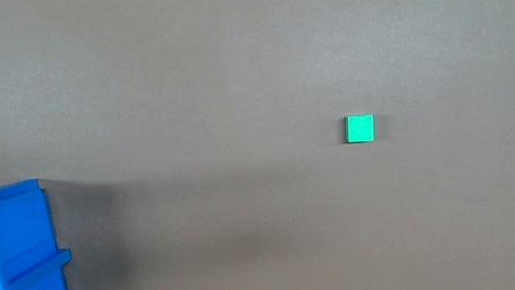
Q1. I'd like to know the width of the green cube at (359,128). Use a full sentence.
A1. A grasp on the green cube at (359,128) requires a jaw opening of about 4.0 cm.

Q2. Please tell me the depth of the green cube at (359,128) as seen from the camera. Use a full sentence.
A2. The depth of the green cube at (359,128) is 58.2 cm.

